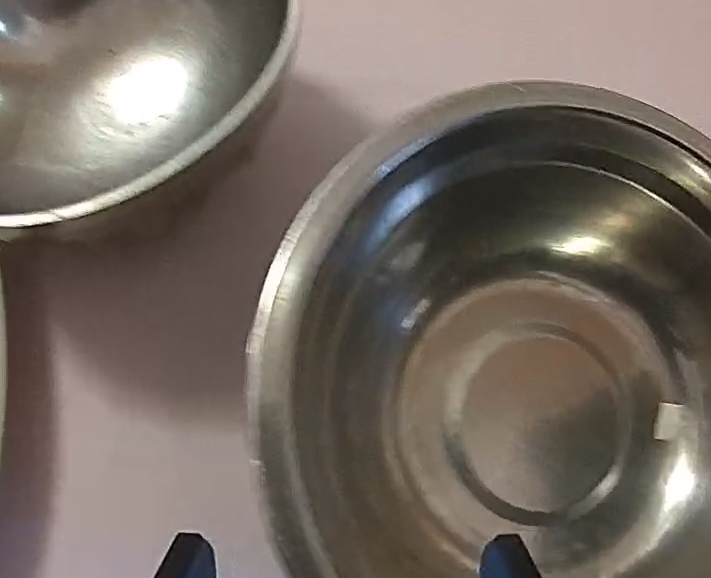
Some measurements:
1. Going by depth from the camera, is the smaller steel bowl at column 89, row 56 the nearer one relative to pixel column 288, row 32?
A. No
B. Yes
A.
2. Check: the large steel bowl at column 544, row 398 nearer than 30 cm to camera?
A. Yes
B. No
A.
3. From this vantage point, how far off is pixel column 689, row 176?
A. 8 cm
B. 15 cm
B.
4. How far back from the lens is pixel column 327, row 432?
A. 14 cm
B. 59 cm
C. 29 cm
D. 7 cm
A.
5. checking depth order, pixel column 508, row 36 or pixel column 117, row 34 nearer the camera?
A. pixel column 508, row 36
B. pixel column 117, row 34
B.
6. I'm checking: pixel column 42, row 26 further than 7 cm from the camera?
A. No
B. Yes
B.
